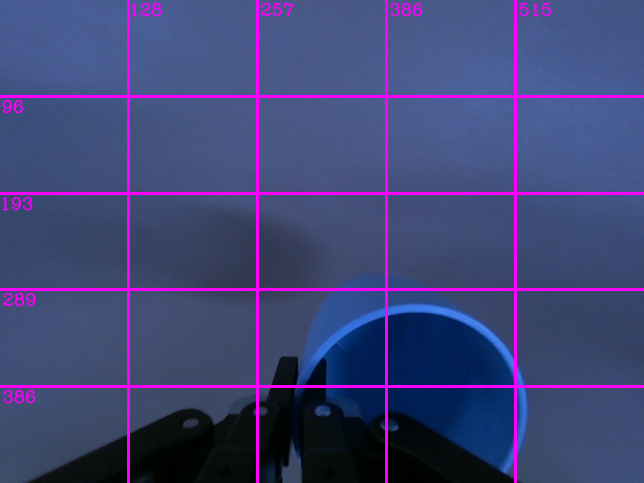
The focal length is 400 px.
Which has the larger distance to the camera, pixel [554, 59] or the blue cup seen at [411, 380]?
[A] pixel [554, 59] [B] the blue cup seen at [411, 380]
A
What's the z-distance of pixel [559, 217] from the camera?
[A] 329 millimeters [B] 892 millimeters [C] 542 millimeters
A
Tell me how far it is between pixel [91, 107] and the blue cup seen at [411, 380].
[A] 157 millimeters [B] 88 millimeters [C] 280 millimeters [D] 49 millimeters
C
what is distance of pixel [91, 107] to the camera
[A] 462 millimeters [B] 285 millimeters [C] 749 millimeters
B
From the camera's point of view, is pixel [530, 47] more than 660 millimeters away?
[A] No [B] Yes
A
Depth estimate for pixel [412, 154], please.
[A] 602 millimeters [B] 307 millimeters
B
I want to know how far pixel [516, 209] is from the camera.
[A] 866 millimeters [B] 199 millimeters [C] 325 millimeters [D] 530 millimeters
C
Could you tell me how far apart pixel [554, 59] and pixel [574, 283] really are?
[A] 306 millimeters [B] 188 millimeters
B
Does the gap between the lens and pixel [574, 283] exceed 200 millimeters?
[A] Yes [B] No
A
